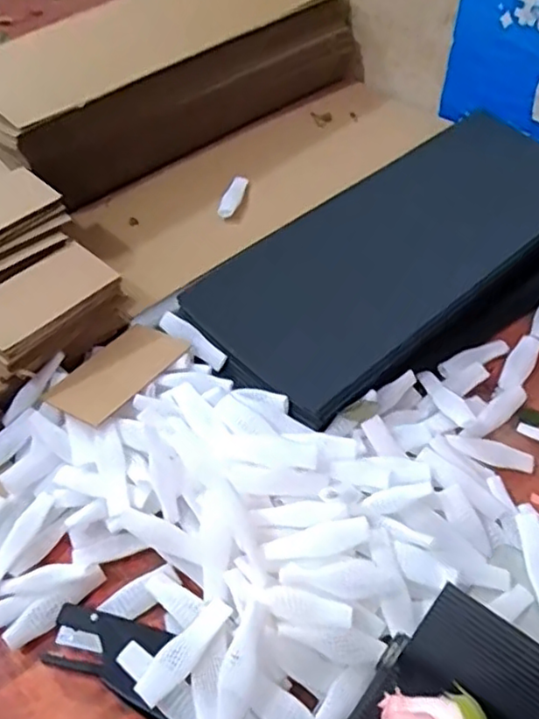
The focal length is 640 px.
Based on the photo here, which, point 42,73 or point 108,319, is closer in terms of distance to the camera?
point 108,319

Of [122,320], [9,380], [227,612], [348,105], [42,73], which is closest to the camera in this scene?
[227,612]

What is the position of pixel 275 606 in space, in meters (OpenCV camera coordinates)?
(0.004, 0.191, 0.489)

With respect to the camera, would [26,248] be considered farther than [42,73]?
No

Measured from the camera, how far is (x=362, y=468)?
1.871ft

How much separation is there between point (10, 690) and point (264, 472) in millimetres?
270

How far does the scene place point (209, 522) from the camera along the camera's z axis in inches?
21.36

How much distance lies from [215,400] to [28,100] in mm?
633

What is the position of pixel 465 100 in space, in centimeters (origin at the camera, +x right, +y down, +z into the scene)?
(29.5, -38.8, 96.4)

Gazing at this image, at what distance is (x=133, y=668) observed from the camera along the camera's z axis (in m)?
0.475

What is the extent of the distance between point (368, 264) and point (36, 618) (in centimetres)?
56.7

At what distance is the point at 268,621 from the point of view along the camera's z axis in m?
0.484

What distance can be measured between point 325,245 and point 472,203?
20.9 cm

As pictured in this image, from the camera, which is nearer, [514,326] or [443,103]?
[514,326]

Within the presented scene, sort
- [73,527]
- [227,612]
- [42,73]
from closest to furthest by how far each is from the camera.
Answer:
[227,612]
[73,527]
[42,73]

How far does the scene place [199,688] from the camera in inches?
18.59

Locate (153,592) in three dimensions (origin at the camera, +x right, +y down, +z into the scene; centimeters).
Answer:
(-10.0, 20.0, 54.5)

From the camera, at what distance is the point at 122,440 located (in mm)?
595

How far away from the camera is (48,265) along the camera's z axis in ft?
2.265

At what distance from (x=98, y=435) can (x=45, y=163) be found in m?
0.388

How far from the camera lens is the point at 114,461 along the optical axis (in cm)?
58.8

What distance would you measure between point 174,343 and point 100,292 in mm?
92

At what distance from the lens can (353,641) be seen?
0.477 metres
